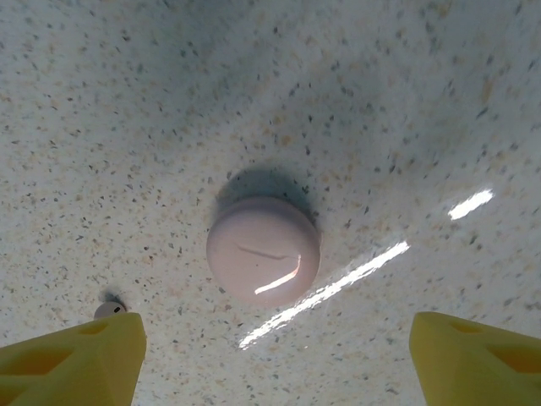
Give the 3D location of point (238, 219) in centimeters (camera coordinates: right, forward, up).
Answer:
(-1.3, 13.6, -0.5)

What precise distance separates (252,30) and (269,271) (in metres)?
0.096

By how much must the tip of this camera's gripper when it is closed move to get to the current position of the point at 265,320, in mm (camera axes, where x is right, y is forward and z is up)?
(-5, 75, -23)

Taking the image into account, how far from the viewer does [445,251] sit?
0.141 m

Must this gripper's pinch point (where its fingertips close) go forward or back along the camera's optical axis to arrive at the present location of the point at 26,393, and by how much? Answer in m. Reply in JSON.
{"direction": "back", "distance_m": 0.038}

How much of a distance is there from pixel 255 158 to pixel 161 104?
0.047m

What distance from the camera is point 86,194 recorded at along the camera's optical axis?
0.165m

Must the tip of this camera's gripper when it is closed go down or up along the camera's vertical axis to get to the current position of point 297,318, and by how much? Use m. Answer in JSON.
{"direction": "down", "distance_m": 0.021}

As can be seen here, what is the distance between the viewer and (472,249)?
13.8cm

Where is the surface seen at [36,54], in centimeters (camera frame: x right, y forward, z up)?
(-10.6, 14.8, 6.8)

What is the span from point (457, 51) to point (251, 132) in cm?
8.3

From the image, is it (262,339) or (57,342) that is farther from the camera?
(262,339)

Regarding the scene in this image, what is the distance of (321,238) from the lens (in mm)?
149

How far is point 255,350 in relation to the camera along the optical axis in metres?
0.174

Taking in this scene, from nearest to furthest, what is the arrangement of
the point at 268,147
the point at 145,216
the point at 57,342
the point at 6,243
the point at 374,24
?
the point at 57,342 → the point at 374,24 → the point at 268,147 → the point at 145,216 → the point at 6,243

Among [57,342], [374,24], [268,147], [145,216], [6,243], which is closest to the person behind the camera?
[57,342]

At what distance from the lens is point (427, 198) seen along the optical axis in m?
0.136

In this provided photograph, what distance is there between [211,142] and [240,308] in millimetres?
84

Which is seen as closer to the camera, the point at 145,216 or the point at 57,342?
the point at 57,342

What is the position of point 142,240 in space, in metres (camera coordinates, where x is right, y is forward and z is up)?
(-0.065, 0.167, -0.017)

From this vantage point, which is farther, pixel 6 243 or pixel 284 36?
pixel 6 243

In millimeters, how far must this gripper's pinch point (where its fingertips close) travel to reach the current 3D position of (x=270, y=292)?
48

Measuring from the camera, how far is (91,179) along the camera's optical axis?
162 mm

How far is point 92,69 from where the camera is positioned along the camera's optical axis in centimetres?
14.5

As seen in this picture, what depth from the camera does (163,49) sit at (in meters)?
0.137

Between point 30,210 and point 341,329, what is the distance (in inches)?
6.80

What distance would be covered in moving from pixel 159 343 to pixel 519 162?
0.194 m
